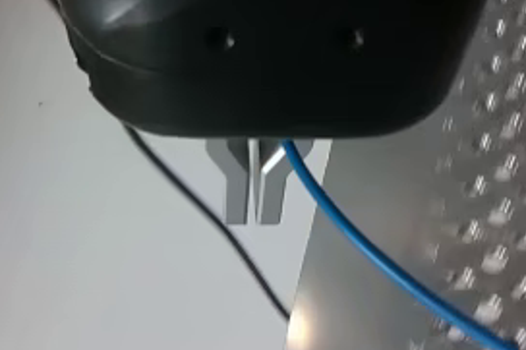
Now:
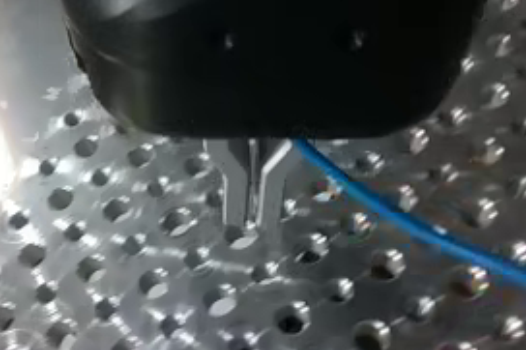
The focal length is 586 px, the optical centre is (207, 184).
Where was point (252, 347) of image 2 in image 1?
out of view
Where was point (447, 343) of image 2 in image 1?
out of view
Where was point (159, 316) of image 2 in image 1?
out of view
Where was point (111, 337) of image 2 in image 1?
out of view
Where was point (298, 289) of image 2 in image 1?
out of view
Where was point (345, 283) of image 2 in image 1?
out of view
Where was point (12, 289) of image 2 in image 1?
out of view
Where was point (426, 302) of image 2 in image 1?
out of view
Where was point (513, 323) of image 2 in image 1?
out of view
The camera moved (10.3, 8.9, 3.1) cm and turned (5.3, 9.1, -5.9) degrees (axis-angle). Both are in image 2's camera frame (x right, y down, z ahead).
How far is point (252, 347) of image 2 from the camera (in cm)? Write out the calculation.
Match in image 1: out of view, so can't triangulate
Depth by eye ≈ 15.3 cm
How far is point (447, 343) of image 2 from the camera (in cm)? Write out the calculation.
Match in image 1: out of view, so can't triangulate
Depth by eye ≈ 14.5 cm
